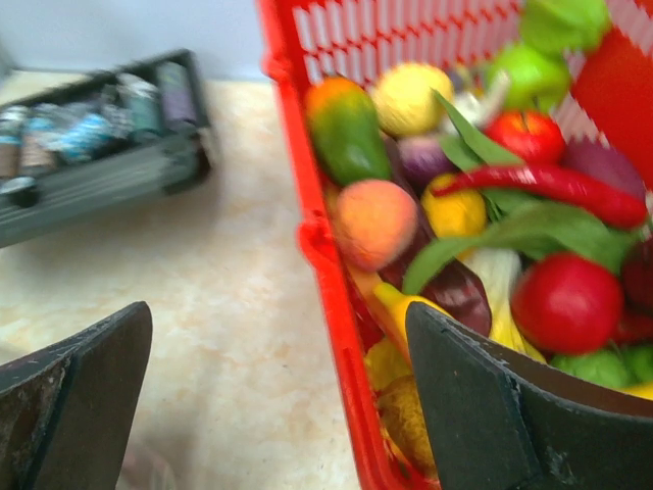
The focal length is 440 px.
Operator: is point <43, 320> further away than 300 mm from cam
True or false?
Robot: True
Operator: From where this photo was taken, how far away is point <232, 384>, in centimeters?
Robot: Approximately 44.4 cm
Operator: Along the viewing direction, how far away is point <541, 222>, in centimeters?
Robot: Approximately 36.1 cm
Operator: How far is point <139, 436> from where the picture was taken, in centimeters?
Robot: Approximately 42.1 cm
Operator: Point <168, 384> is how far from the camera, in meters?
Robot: Approximately 0.448 m
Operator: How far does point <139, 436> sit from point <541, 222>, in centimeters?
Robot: Approximately 41.5 cm
